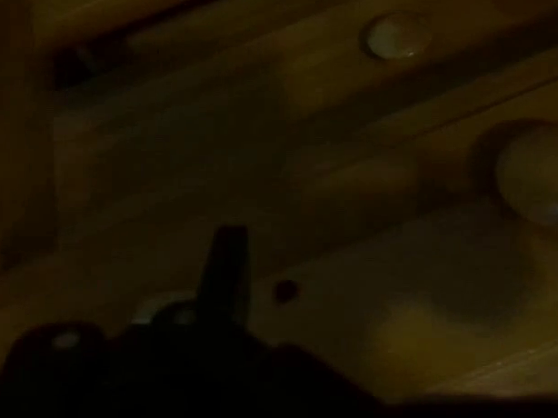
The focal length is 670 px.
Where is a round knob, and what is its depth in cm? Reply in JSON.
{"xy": [399, 36], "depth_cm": 45.6}
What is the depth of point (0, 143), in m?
0.533
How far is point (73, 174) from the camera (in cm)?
47.2
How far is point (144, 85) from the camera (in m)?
0.512
